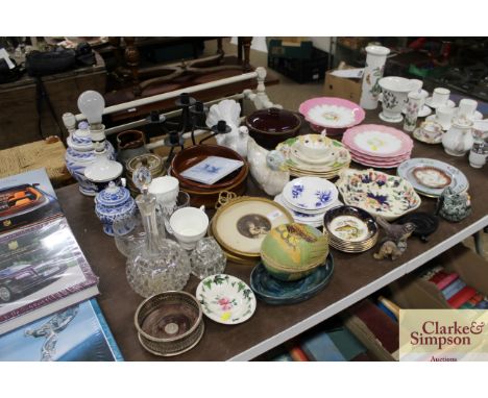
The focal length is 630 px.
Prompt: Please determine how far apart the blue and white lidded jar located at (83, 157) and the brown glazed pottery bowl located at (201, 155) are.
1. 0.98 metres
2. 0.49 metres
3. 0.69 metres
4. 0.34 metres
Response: 4

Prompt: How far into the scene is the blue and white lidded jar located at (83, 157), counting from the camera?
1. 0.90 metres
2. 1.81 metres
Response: 2

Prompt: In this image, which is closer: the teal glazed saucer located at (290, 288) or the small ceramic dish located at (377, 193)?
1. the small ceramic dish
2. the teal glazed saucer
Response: 2

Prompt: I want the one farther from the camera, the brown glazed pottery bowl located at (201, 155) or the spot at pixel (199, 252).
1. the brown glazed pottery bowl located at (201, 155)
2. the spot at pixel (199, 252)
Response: 1

